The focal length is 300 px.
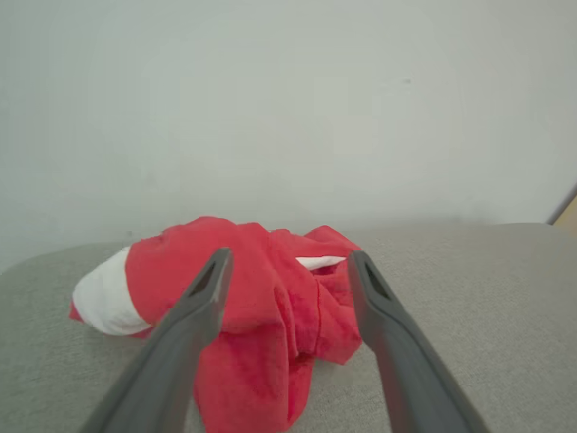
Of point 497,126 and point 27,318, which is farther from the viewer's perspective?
point 497,126

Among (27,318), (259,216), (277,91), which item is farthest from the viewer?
(259,216)

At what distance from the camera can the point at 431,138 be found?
0.507 m

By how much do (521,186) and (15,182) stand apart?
92.8 cm

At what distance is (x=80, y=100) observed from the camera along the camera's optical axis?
0.327m

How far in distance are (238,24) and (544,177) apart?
76.1 centimetres

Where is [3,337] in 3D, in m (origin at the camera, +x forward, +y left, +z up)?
(0.207, 0.216, -0.091)

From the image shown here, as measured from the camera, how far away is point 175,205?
42.6cm

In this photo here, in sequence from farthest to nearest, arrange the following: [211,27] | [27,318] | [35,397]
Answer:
[211,27]
[27,318]
[35,397]

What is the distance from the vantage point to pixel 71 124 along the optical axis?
1.102 ft

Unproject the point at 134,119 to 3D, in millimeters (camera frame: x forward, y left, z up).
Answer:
(354, 182, 114)

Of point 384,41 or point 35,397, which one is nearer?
point 35,397

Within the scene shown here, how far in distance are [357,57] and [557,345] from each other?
398mm

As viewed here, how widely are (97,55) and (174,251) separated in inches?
10.83

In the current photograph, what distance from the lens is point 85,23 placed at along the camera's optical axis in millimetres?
296

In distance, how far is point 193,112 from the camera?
14.59 inches

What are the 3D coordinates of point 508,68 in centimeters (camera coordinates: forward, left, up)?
(47.9, -36.3, 24.5)

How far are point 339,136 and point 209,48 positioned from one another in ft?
0.689

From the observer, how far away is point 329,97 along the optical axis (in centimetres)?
41.4

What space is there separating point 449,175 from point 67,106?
60.9 cm

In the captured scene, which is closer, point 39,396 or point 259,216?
point 39,396

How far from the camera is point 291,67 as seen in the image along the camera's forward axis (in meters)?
0.379

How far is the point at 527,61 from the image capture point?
0.482 metres
